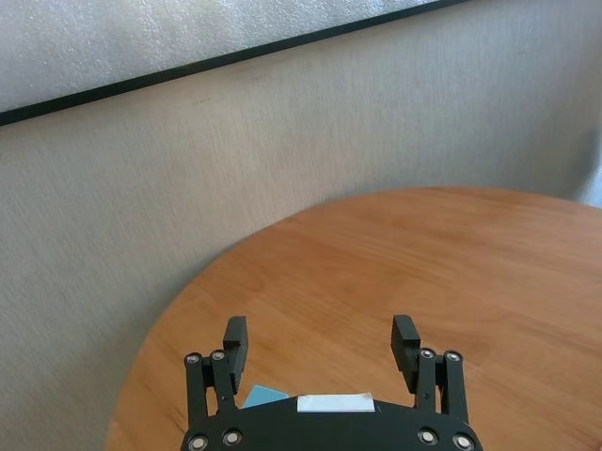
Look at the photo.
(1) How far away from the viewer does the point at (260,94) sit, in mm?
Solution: Around 492mm.
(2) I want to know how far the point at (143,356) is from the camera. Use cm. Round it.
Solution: About 39cm.
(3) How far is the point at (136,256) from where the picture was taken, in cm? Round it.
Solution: About 49cm.
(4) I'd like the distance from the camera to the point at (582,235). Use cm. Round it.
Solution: Its depth is about 41cm.
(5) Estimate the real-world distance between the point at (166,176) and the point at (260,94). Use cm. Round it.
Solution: Approximately 16cm.
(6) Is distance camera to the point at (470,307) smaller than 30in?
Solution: yes
